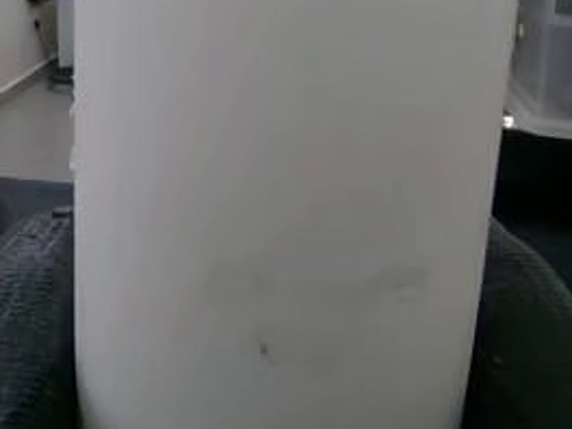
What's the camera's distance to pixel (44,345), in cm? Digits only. 6.4
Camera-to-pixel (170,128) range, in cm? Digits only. 6.0
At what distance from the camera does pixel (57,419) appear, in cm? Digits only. 6.2
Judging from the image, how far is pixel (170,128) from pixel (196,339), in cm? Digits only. 1.5
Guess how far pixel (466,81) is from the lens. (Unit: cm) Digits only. 6.2
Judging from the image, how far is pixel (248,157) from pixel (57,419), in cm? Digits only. 2.3
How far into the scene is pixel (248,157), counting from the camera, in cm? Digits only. 5.9
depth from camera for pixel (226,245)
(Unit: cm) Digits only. 5.9
